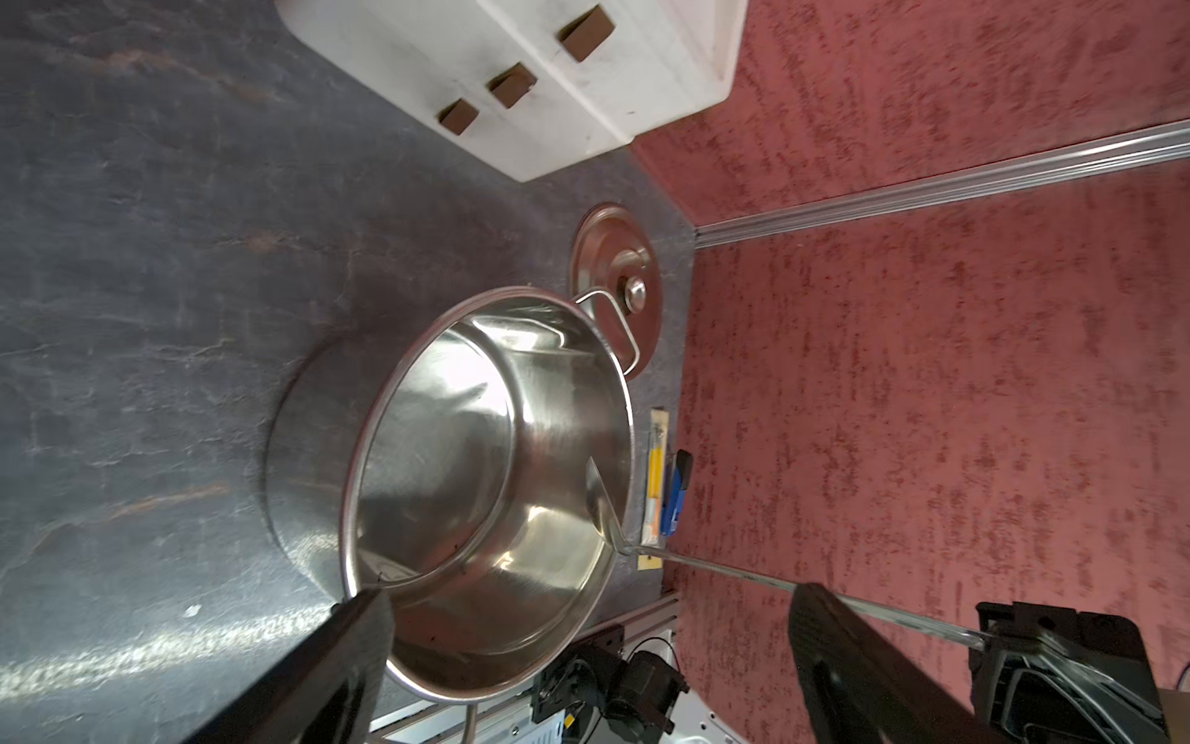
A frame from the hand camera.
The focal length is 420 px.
> the pot, width
Use millimetres.
293 mm.
> What's the depth to the pot, in millimetres?
420 mm.
